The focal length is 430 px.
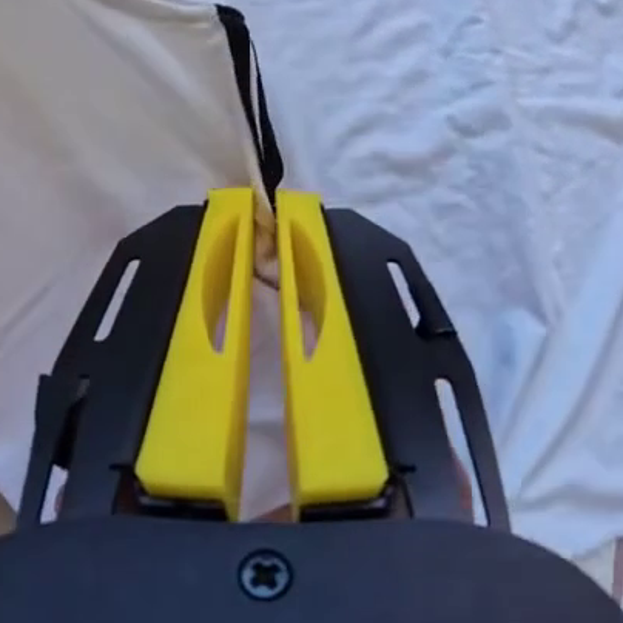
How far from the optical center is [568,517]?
265mm

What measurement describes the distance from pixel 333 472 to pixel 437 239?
20.1cm

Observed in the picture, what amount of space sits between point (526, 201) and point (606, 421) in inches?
6.63

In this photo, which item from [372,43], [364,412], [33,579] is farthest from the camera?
[372,43]

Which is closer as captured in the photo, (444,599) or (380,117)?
(444,599)

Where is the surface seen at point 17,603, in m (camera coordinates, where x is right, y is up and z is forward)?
(-0.037, -0.040, 0.042)

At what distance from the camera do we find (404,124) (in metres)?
0.239

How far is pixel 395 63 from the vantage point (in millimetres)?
238

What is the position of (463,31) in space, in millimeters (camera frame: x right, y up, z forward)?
(108, 186, 245)

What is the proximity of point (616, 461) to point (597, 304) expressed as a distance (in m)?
0.121

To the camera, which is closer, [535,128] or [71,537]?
[71,537]

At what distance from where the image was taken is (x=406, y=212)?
0.788ft

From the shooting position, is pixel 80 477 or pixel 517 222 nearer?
pixel 80 477

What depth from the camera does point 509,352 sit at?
9.95 inches

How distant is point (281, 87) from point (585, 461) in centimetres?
32.0

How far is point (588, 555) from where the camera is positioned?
271mm

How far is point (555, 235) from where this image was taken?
0.845ft

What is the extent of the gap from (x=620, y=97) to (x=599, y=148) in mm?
63

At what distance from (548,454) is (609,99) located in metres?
0.267

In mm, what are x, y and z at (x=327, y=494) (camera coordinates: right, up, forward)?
(3, -29, 66)

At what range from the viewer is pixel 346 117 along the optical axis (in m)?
0.233

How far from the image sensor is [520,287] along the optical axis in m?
0.253

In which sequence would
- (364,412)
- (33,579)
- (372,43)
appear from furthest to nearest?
(372,43), (364,412), (33,579)
